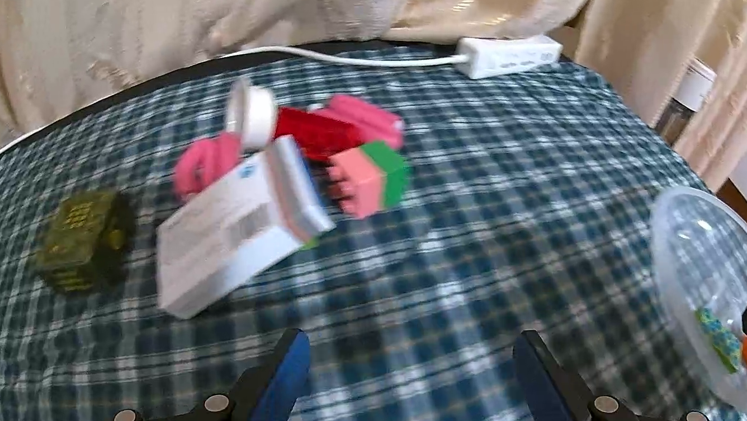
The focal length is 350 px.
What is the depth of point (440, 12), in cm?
36.8
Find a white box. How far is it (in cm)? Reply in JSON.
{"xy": [254, 217], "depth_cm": 15.2}
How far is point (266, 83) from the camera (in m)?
0.316
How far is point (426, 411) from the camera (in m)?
0.152
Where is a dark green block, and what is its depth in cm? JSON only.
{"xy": [391, 164], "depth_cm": 20.8}
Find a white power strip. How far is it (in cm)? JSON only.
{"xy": [490, 57], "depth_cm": 35.4}
